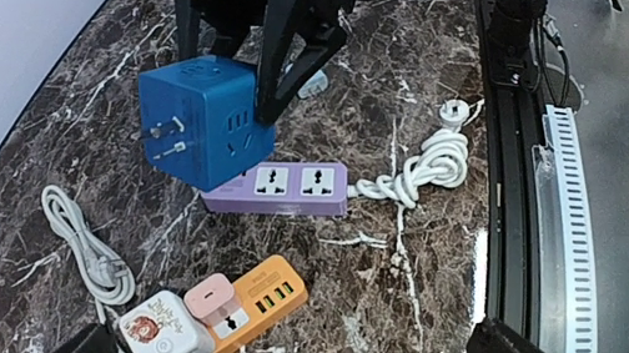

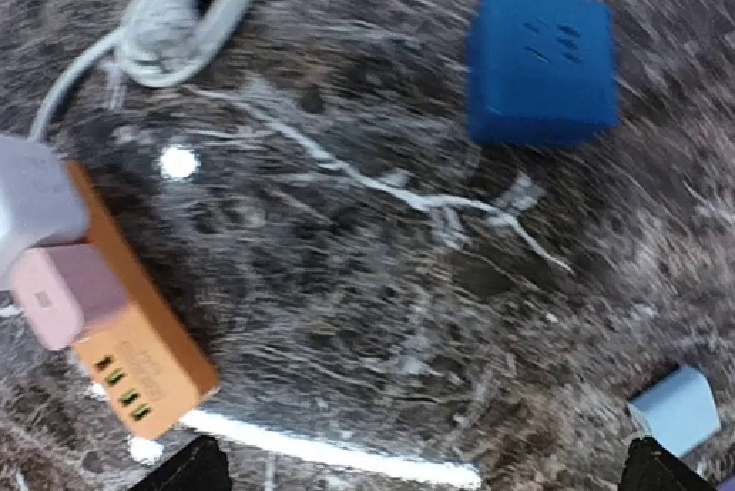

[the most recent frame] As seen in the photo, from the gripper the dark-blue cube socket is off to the right.
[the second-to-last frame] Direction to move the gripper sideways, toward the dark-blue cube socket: left.
